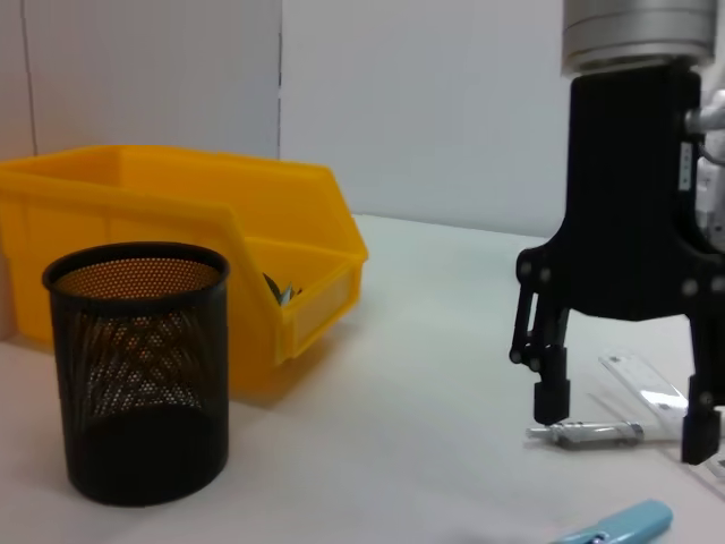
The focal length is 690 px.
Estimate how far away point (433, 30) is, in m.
0.765
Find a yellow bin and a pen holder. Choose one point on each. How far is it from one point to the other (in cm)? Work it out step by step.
Yellow bin: pixel (275, 215), depth ~ 51.0 cm
Pen holder: pixel (139, 308), depth ~ 28.7 cm
Difference across the image ~ 6.5 cm
Depth difference = 51.0 - 28.7 = 22.3 cm
Total distance = sqrt(difference across the image**2 + depth difference**2) = sqrt(6.5**2 + 22.3**2) = 23.2 cm
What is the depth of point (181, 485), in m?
0.326
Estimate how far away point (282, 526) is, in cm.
31.3
